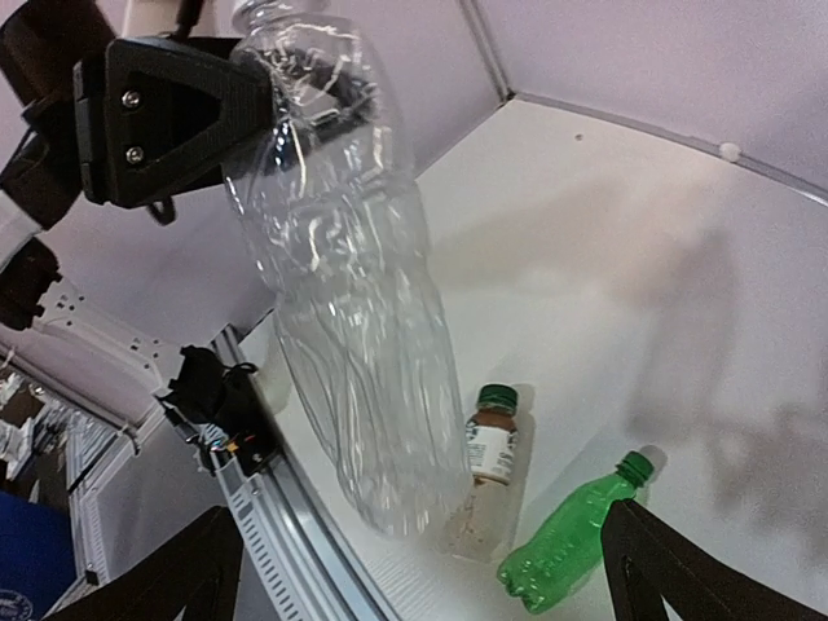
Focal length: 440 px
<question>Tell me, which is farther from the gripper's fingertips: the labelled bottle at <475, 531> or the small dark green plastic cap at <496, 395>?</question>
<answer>small dark green plastic cap</answer>
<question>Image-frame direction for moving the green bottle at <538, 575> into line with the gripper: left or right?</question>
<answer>left</answer>
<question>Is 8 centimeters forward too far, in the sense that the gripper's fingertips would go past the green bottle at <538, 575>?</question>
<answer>No</answer>
